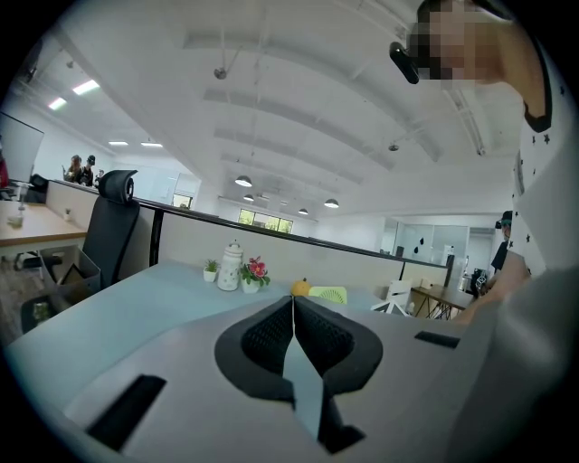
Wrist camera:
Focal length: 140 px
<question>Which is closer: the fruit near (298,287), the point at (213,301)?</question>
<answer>The point at (213,301) is the nearer one.</answer>
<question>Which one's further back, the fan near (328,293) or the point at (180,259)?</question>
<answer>The point at (180,259) is more distant.</answer>
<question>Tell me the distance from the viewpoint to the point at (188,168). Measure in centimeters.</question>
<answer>Looks like 303.7 centimeters.</answer>
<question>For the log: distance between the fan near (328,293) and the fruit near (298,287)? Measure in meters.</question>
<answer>Best guess: 0.230 meters.</answer>
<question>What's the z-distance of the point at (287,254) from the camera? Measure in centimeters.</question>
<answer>Somewhere near 72.8 centimeters.</answer>
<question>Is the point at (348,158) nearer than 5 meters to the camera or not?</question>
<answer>yep</answer>
